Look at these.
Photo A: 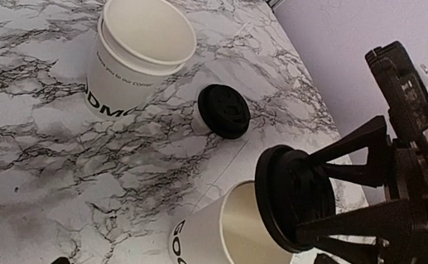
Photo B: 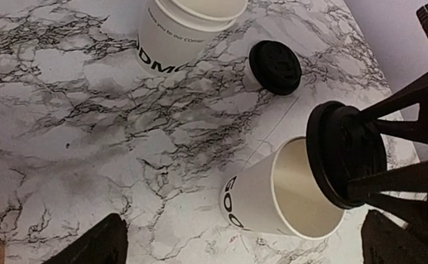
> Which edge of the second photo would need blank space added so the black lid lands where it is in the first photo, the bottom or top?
top
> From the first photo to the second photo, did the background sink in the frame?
no
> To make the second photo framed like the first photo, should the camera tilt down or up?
up
